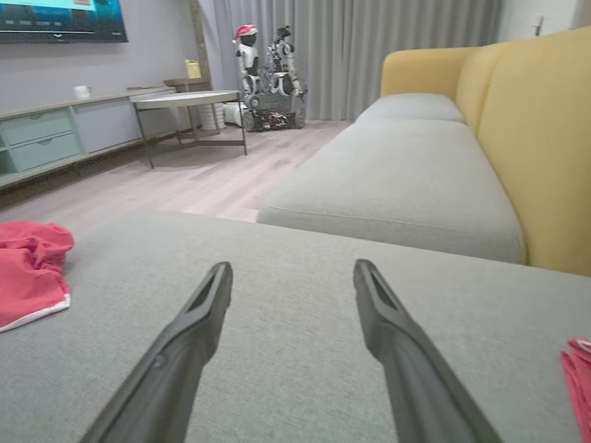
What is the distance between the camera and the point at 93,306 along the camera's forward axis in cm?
35.2

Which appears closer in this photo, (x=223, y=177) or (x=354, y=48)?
(x=223, y=177)

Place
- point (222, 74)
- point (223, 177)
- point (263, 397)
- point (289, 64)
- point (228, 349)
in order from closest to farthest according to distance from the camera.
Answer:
point (263, 397)
point (228, 349)
point (223, 177)
point (289, 64)
point (222, 74)

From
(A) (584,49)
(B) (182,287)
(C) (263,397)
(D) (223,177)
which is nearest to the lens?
(C) (263,397)

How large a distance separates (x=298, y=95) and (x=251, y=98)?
1.706 feet

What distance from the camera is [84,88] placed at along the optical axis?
2.187 m

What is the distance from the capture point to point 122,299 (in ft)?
1.182

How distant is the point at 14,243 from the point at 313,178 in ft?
1.967

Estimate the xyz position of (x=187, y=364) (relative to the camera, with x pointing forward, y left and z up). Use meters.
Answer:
(0.070, 0.026, -0.035)

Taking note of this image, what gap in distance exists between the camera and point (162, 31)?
10.198 ft

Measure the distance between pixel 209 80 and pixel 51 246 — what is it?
10.769ft

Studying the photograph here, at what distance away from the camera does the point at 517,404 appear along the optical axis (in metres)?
0.218

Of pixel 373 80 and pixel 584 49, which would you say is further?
pixel 373 80

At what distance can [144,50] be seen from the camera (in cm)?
293.1

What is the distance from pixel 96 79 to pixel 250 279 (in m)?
2.928

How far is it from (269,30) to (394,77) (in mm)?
1837

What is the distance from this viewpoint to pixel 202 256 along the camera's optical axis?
1.436 ft

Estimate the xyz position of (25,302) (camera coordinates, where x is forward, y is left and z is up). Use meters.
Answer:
(0.348, 0.332, -0.099)

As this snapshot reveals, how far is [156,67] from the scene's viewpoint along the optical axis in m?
3.082

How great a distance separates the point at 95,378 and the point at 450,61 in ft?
9.539

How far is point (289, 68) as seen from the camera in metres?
3.368

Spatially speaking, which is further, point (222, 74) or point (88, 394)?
point (222, 74)

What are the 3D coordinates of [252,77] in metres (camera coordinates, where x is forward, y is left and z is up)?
(3.647, 0.505, 1.670)
